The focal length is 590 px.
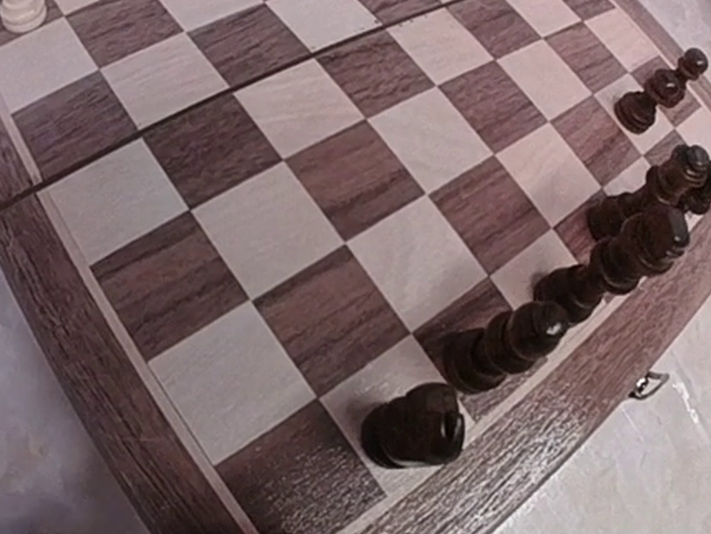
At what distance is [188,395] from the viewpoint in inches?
5.29

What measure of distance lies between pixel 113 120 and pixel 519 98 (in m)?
0.135

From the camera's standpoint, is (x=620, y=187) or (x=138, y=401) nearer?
(x=138, y=401)

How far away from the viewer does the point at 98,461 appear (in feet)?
0.477

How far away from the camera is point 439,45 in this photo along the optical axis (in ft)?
0.645

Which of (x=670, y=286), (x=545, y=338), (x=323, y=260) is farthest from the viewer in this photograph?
(x=670, y=286)

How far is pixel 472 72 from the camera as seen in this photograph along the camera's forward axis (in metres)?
0.196

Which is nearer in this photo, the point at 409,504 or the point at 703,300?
the point at 409,504

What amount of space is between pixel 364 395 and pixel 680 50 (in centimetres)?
22.7

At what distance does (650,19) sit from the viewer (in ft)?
0.799

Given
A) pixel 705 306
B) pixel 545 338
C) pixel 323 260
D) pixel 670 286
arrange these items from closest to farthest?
pixel 545 338 < pixel 323 260 < pixel 670 286 < pixel 705 306

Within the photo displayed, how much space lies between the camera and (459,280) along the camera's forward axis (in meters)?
0.164

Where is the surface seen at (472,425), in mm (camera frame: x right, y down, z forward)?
(31, 41, 150)

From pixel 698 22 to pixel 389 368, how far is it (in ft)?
1.037

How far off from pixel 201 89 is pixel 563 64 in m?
0.137

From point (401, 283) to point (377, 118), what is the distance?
0.175ft

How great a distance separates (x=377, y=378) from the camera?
14.8cm

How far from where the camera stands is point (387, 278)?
158 millimetres

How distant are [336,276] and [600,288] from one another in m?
0.070

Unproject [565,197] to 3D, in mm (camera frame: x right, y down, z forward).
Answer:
(70, -23, 185)

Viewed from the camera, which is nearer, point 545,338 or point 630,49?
point 545,338

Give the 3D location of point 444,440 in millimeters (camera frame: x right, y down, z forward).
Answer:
(18, 33, 109)

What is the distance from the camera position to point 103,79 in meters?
0.161
